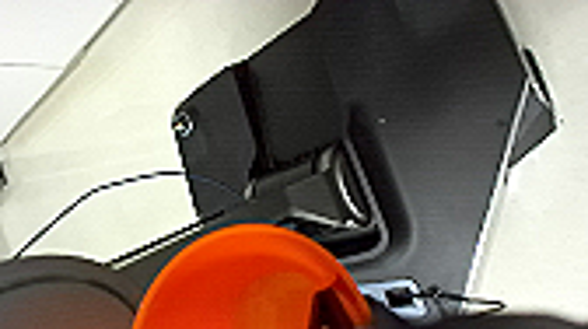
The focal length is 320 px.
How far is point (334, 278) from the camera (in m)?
0.144
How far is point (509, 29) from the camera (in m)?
0.376
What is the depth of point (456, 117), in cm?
41.3
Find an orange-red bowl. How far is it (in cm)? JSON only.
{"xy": [253, 281], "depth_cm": 17.3}
